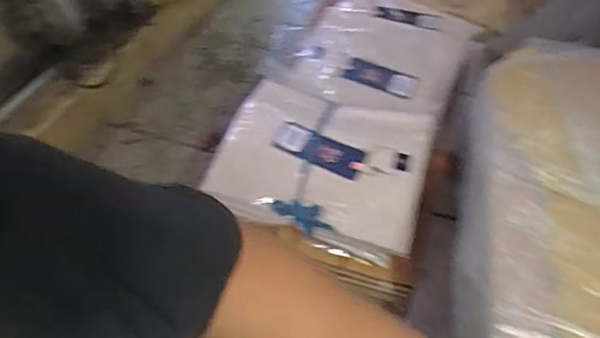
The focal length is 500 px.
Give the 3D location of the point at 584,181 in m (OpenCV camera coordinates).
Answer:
(0.278, 0.013, 0.477)

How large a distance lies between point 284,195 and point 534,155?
11.65 inches

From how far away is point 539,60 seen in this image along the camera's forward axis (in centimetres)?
58.0

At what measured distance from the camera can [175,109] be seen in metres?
1.480

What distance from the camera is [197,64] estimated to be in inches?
58.90

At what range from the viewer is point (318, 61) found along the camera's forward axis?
842 millimetres

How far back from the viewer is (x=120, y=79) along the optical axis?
4.742 ft

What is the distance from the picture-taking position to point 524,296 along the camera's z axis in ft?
1.309

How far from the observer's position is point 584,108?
533 mm

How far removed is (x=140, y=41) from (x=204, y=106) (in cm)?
24.9

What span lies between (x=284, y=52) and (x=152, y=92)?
2.417ft

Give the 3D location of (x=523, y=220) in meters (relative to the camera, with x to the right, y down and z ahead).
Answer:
(0.204, 0.046, 0.447)

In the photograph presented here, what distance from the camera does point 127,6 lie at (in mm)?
1359

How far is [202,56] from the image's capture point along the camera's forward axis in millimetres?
1523

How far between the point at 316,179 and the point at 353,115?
0.134 metres

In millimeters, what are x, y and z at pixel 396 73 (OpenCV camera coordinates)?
(157, -154, 803)

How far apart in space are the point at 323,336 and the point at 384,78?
1.890 ft

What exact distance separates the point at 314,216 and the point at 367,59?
1.085 feet
